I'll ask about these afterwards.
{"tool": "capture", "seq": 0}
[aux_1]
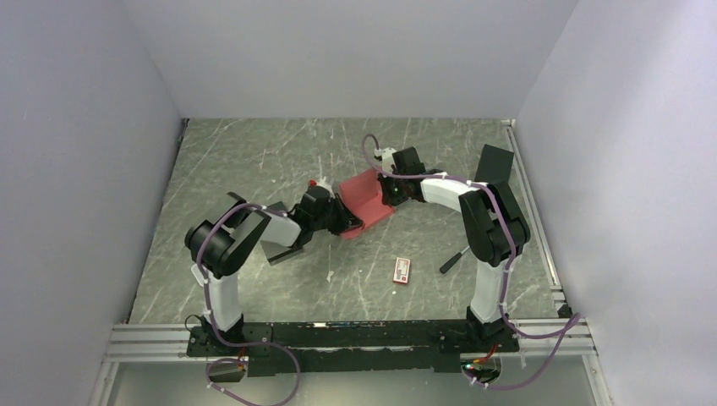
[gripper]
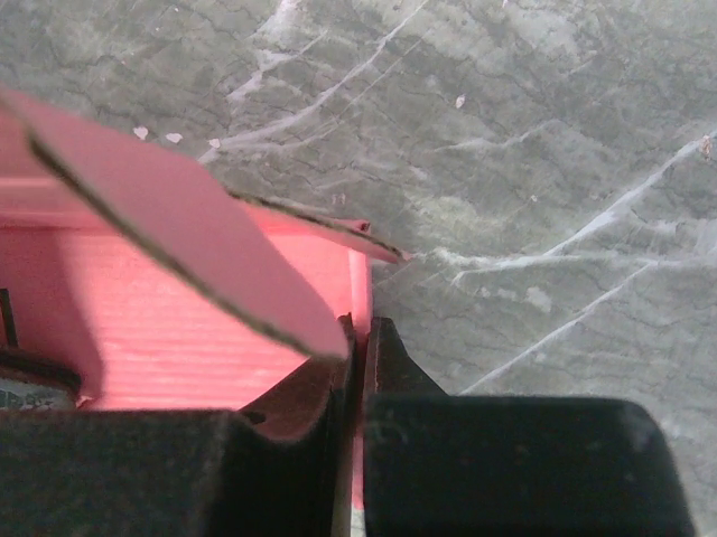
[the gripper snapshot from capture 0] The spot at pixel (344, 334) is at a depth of 12.5 centimeters.
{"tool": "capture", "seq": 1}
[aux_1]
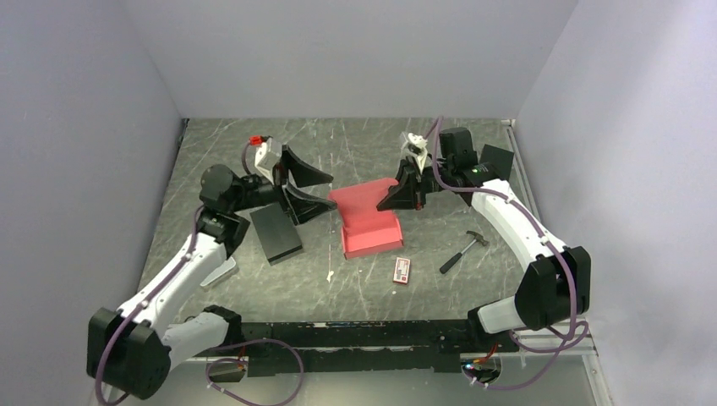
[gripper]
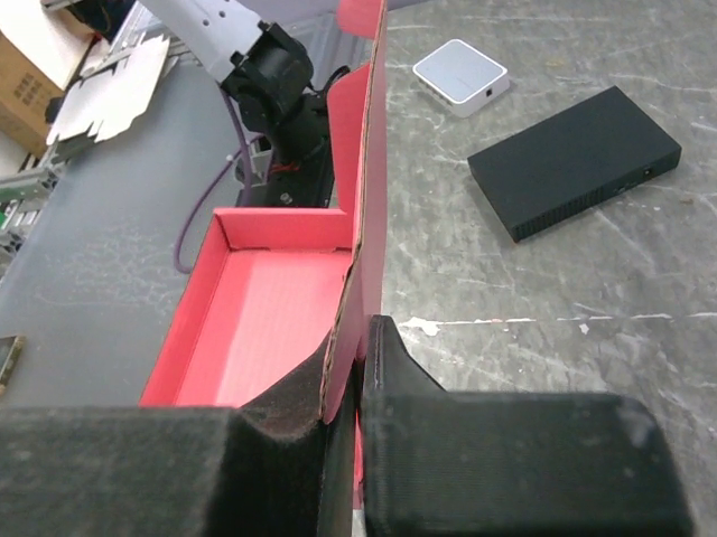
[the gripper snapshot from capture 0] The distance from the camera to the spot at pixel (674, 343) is 13.9 centimeters.
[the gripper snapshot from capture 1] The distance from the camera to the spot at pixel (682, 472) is 30.5 centimeters.
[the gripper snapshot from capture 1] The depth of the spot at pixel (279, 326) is 21.7 centimeters.
